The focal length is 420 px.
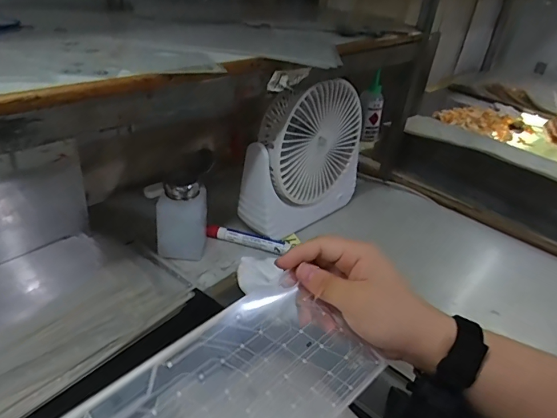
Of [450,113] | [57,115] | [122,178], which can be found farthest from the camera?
[450,113]

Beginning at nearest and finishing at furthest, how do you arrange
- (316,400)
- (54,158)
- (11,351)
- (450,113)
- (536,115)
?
1. (316,400)
2. (11,351)
3. (54,158)
4. (450,113)
5. (536,115)

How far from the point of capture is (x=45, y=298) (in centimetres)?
40.3

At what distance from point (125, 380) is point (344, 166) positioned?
426 mm

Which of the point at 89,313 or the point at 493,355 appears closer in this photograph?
the point at 493,355

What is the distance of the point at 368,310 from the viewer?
1.094 ft

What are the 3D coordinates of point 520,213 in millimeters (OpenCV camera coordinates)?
(402, 8, 702)

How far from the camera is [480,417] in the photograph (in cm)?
34.1

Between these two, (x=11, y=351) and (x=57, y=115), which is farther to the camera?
(x=11, y=351)

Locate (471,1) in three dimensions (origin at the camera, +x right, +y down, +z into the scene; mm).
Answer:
(524, -563, 1150)

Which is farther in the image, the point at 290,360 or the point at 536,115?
the point at 536,115

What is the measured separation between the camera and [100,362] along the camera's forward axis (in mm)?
375

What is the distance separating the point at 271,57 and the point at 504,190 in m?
0.531

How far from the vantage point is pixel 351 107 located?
0.566 m

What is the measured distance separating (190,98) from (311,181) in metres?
0.268

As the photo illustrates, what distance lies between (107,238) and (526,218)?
64.5cm

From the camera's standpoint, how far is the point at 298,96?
0.491 metres

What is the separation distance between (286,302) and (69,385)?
0.196 meters

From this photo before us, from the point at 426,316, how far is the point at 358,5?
72.8 centimetres

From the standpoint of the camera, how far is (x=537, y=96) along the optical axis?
1.484 m

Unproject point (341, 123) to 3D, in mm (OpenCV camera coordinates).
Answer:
(85, -115, 568)

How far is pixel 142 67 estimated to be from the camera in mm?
307

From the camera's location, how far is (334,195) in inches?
24.86
